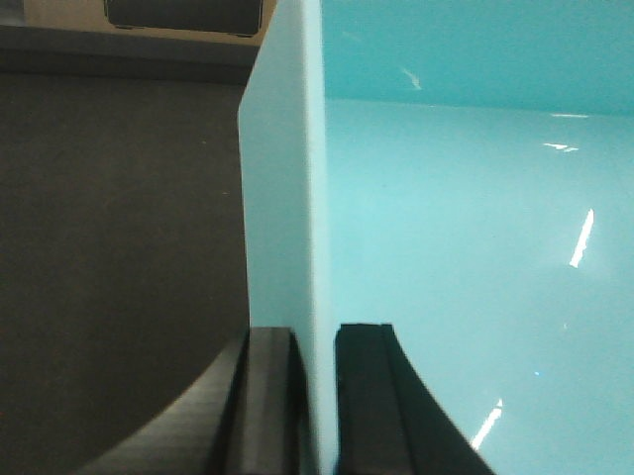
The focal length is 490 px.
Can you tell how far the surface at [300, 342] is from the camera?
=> Around 103 mm
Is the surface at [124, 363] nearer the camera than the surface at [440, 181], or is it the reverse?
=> The surface at [440, 181]
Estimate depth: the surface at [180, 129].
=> Around 778 mm
